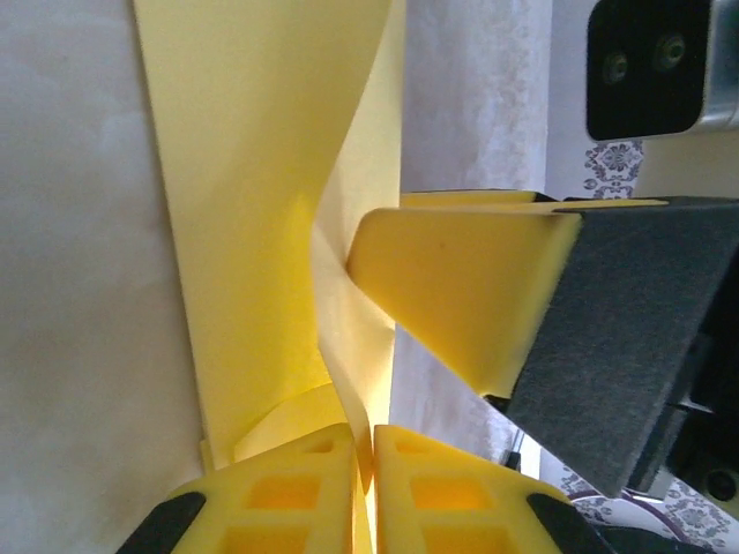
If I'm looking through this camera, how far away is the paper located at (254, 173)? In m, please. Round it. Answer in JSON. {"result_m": 0.10}
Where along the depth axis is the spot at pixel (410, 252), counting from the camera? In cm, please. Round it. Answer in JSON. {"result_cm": 8}
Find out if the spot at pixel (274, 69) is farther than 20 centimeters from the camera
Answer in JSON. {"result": false}
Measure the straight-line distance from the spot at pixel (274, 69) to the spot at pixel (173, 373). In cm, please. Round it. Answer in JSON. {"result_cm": 7}
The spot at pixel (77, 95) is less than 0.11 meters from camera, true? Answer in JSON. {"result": true}
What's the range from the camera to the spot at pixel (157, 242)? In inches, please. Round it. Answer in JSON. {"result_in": 3}
